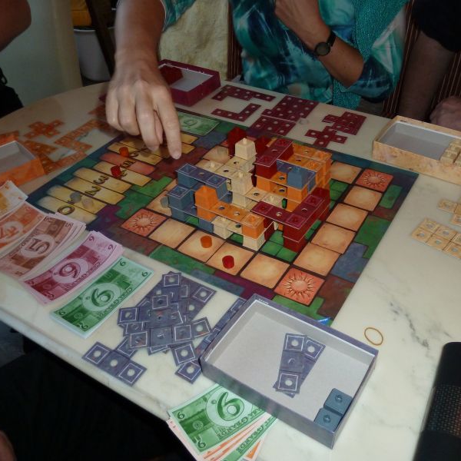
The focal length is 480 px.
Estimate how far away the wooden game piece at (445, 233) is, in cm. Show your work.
Opposite edges: (437, 229), (454, 236)
Actual size ≈ 2.6 cm
Apparent size = sqrt((454 - 437)^2 + (236 - 229)^2) = 18 px
Depth = focal length * actual size / apparent size = 480 * 2.6 / 18 = 69.3 cm
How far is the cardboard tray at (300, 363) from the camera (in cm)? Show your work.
Opposite edges: (221, 331), (355, 400)
Actual size ≈ 15.8 cm
Apparent size = sqrt((355 - 221)^2 + (400 - 331)^2) = 151 px
Depth = focal length * actual size / apparent size = 480 * 15.8 / 151 = 50.2 cm
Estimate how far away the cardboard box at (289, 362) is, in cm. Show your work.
Opposite edges: (219, 333), (355, 403)
Actual size ≈ 16.0 cm
Apparent size = sqrt((355 - 219)^2 + (403 - 333)^2) = 153 px
Depth = focal length * actual size / apparent size = 480 * 16.0 / 153 = 50.2 cm
